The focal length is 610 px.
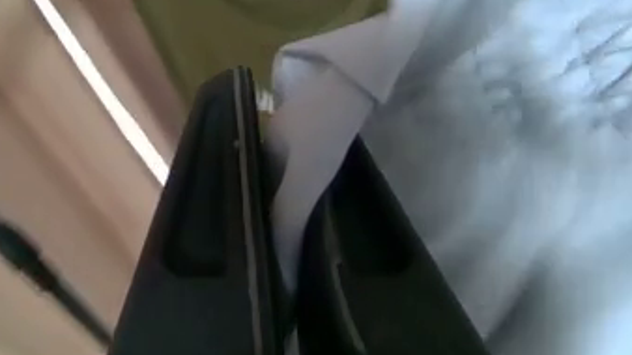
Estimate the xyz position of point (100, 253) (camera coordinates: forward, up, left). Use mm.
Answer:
(945, -121, 342)

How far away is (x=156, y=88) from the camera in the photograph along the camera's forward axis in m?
0.790

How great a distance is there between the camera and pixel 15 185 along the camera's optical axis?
0.801 metres

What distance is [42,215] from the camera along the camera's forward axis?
2.792 feet

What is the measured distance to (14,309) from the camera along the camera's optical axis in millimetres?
932

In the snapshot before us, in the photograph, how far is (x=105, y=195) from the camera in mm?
860

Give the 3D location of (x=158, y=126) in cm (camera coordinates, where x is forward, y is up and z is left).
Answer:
(82.7, 7.2, 21.9)

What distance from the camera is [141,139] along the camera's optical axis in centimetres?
82.5

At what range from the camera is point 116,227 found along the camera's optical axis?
0.915 meters

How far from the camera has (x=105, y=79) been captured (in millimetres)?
740

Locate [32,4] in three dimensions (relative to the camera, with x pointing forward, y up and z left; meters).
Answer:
(0.641, 0.196, 0.321)

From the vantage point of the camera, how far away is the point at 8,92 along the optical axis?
70.3 centimetres
